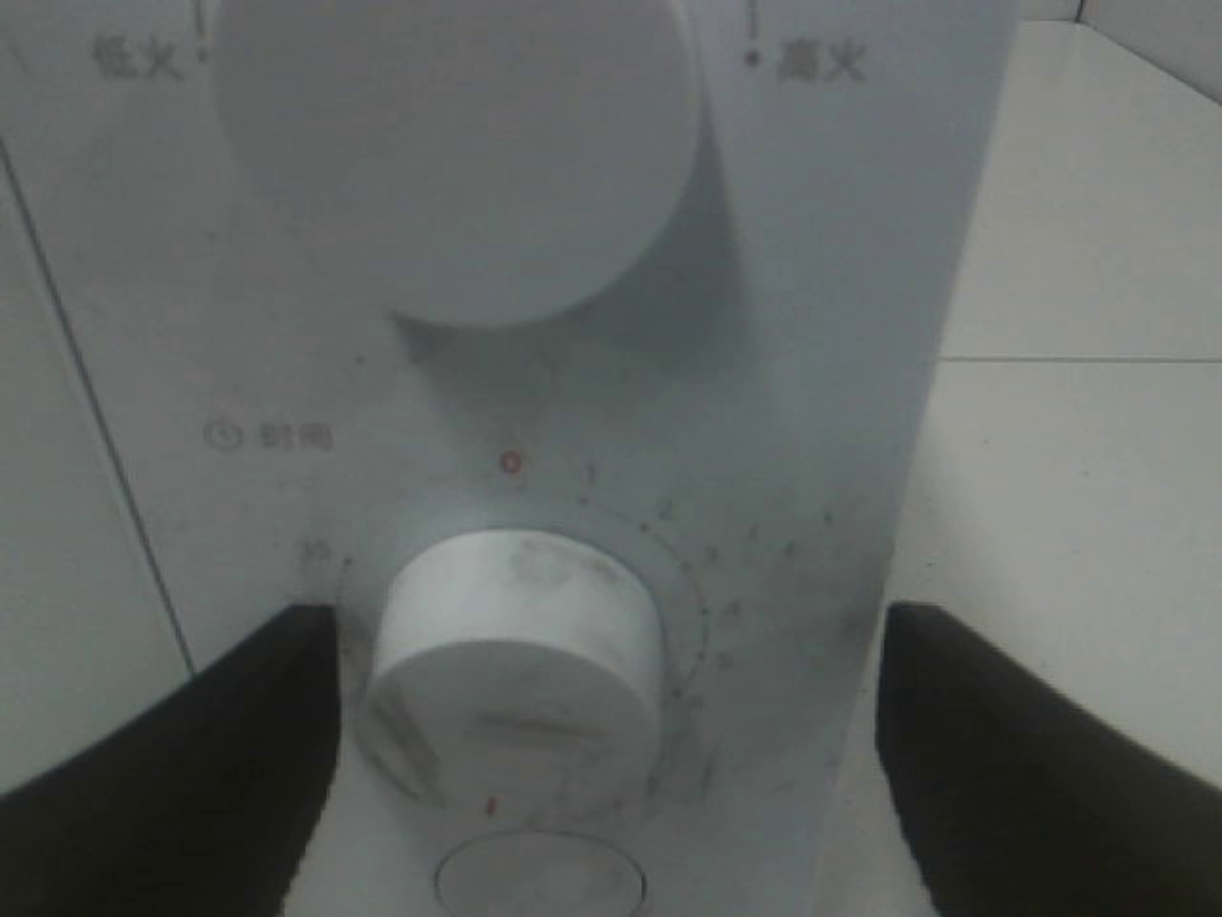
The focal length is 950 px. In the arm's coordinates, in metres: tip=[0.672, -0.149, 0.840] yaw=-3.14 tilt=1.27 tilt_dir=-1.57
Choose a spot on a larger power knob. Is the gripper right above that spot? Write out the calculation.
Larger power knob: at (461, 155)
Spot straight below the gripper: (611, 667)
Offset right in the image: about -0.015 m
Offset up in the image: about -0.002 m
Image right, in the arm's axes = (cos(yaw), sin(yaw)) = (cos(-3.14), sin(-3.14)) = (-1.000, -0.002)
Image up, in the arm's axes = (-sin(yaw), cos(yaw)) = (0.002, -1.000)
Move = offset right * image right + offset up * image up = -0.015 * (-1.000, -0.002) + (-0.002) * (0.002, -1.000) = (0.015, 0.002) m
Target = tip + move = (0.672, -0.149) + (0.015, 0.002) = (0.687, -0.147) m
Length of the move = sqrt(0.015^2 + 0.002^2) = 0.015 m
Lined up (within 0.02 m)? 0.015 < 0.02, so yes
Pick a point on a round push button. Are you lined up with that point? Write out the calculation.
Round push button: at (545, 885)
Spot straight below the gripper: (611, 667)
Offset right in the image: about -0.009 m
Offset up in the image: about 0.004 m
Image right, in the arm's axes = (cos(yaw), sin(yaw)) = (cos(-3.14), sin(-3.14)) = (-1.000, -0.002)
Image up, in the arm's axes = (-sin(yaw), cos(yaw)) = (0.002, -1.000)
Move = offset right * image right + offset up * image up = -0.009 * (-1.000, -0.002) + 0.004 * (0.002, -1.000) = (0.009, -0.004) m
Target = tip + move = (0.672, -0.149) + (0.009, -0.004) = (0.681, -0.153) m
Length of the move = sqrt(0.009^2 + (-0.004)^2) = 0.010 m
Lined up (within 0.02 m)? 0.010 < 0.02, so yes
